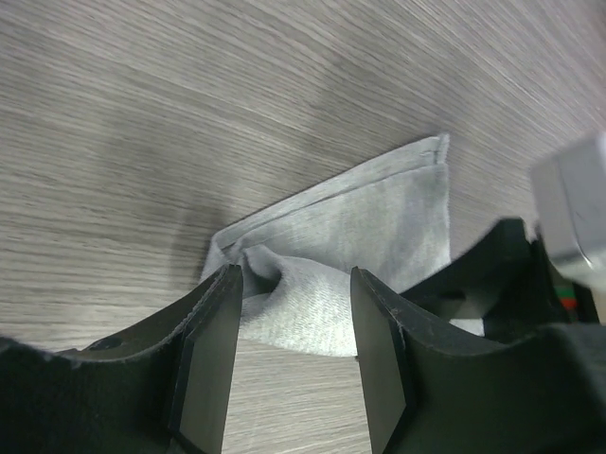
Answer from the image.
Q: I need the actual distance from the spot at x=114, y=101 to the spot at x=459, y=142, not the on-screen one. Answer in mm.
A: About 228 mm.
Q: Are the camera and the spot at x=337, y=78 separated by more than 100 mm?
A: Yes.
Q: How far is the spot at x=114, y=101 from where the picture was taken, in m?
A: About 0.146 m.
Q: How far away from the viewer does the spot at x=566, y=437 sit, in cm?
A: About 3.5 cm.
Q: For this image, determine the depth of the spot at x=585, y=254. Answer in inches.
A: About 4.0 in.
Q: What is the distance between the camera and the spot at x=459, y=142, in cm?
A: About 27.2 cm.
